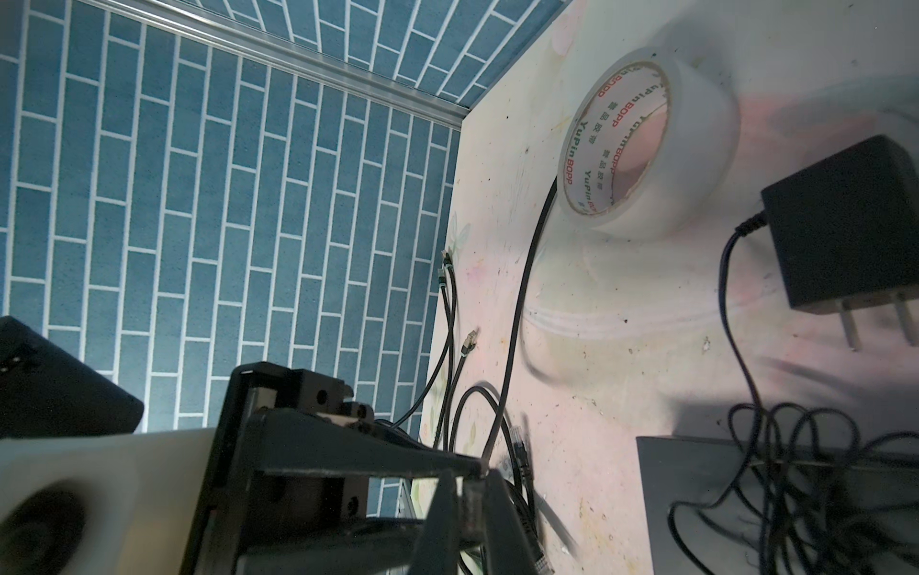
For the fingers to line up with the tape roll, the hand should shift 118 millimetres right.
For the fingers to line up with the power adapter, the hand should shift 132 millimetres right.
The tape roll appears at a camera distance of 234 millimetres.
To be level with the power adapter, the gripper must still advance 51 millimetres.
